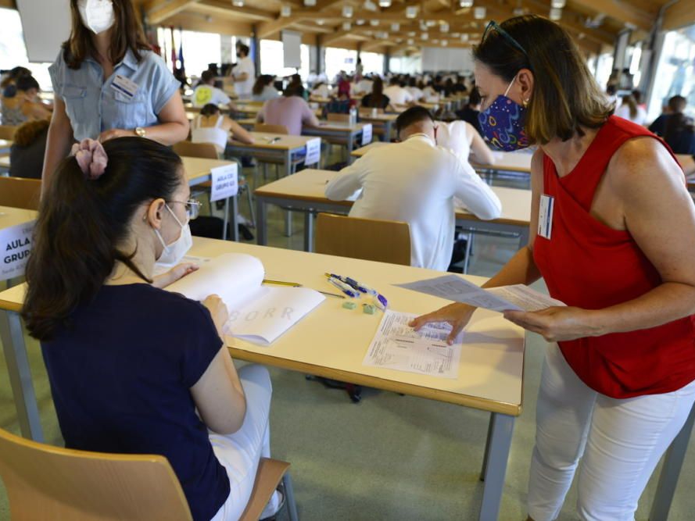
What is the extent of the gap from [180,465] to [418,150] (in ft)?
4.96

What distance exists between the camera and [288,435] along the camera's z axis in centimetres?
196

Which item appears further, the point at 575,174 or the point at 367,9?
the point at 367,9

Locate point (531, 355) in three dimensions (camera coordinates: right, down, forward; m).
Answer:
(0.92, 0.47, 2.56)

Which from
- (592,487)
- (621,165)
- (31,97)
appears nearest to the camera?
(621,165)

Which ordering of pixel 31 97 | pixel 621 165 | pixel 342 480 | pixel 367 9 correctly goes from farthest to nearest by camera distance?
1. pixel 367 9
2. pixel 31 97
3. pixel 342 480
4. pixel 621 165

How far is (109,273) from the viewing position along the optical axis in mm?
857

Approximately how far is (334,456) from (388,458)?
197 mm

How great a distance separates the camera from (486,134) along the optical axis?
1.21 m

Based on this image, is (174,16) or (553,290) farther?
(174,16)

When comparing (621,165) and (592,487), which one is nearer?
(621,165)

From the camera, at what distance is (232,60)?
50.1 ft

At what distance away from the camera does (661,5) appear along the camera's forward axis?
9.76m

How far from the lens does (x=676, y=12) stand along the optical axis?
8.92m

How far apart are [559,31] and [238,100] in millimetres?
9209

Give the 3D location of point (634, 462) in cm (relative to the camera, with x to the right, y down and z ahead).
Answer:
(60, 42, 107)

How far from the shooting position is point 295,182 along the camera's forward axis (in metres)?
2.95

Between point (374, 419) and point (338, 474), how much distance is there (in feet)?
1.10

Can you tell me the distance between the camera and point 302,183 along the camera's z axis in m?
2.92

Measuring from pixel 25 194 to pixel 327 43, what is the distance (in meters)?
19.0

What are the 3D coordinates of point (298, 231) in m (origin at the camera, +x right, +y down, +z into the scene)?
(-0.41, -0.24, 4.36)

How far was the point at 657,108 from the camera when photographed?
10328 millimetres

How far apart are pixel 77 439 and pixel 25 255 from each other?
1.16 metres
